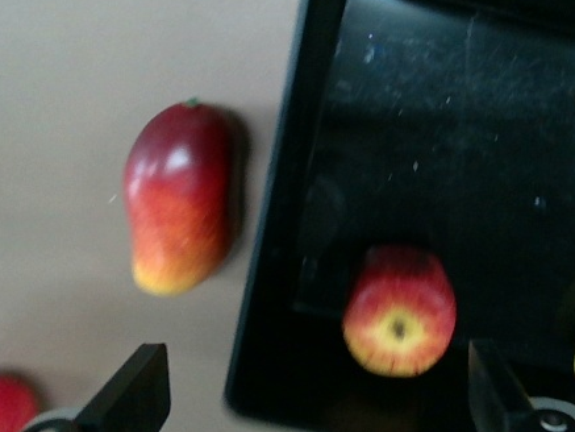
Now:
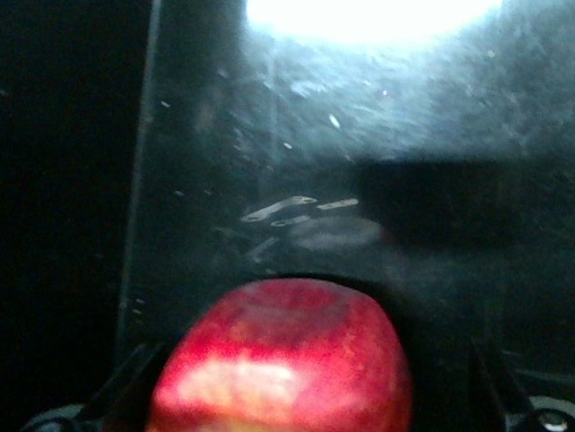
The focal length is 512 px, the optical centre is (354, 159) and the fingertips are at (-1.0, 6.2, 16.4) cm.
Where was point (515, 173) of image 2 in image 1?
[502, 196]
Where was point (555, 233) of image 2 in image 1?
[519, 225]
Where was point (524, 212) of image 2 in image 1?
[505, 215]
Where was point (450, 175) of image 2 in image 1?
[470, 197]
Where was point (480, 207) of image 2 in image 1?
[484, 211]
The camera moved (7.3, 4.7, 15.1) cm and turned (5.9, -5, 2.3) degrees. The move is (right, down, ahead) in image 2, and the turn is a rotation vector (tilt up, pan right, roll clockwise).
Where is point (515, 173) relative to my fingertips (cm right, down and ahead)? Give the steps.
In image 1: (502, 196)
Lens distortion: small
Corrected for the turn = (502, 196) rotated by (-5.9, 5, -2.3) degrees = (557, 244)
Shift in y = 244 - 173 = 71 px
Pixels from centre = 244 - 159 = 85 px
Depth = (focal length × move down - pixels from centre × move ahead) / shift = (512 × 4.7 - 85 × 15.1) / 71 = (2406.4 - 1283.5) / 71 = 1122.9 / 71 = 15.8 cm
Right of the camera = (x - centre x) × depth / focal length = (515 - 354) × 15.8 / 512 = 5.0 cm
Down from the camera = (y - centre y) × depth / focal length = (173 - 159) × 15.8 / 512 = 0.4 cm
From the fingertips = (right, down, depth) - fingertips = (5.0, 0.4, 15.8) - (-1.0, 6.2, 16.4) = (6.0, -5.8, -0.6) cm
Between the fingers? no
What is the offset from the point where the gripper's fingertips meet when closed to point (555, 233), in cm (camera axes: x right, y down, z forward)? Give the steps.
In image 1: (519, 225)
Lens distortion: small
Corrected for the turn = (519, 225) rotated by (-5.9, 5, -2.3) degrees = (577, 275)
Shift in y = 275 - 233 = 42 px
Pixels from centre = 275 - 159 = 116 px
Depth = (focal length × move down - pixels from centre × move ahead) / shift = (512 × 4.7 - 116 × 15.1) / 42 = (2406.4 - 1751.6) / 42 = 654.8 / 42 = 15.6 cm
Right of the camera = (x - centre x) × depth / focal length = (555 - 354) × 15.6 / 512 = 6.1 cm
Down from the camera = (y - centre y) × depth / focal length = (233 - 159) × 15.6 / 512 = 2.3 cm
From the fingertips = (right, down, depth) - fingertips = (6.1, 2.3, 15.6) - (-1.0, 6.2, 16.4) = (7.1, -3.9, -0.8) cm
Between the fingers? no
